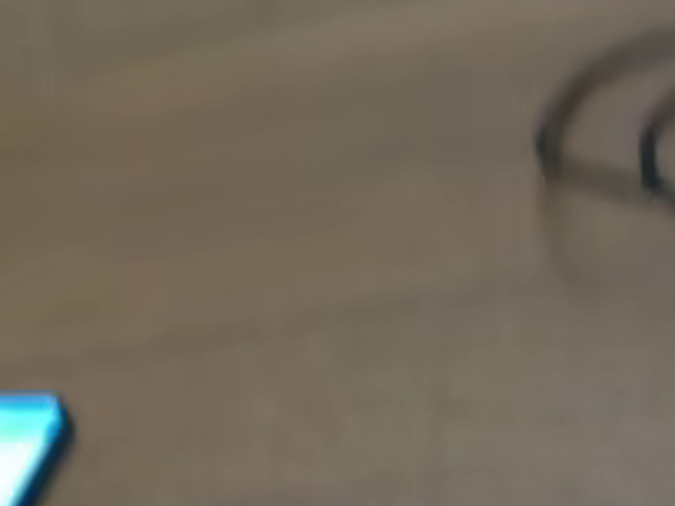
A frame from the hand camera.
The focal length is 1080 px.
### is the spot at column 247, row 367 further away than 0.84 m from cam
Nope.

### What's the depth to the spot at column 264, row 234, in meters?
0.430 m.

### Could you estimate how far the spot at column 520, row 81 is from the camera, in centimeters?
48.8 cm.

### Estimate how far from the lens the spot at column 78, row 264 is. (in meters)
0.443 m.

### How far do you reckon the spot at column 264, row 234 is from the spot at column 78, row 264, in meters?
0.080 m.

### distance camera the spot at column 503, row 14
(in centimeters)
54.6 cm.

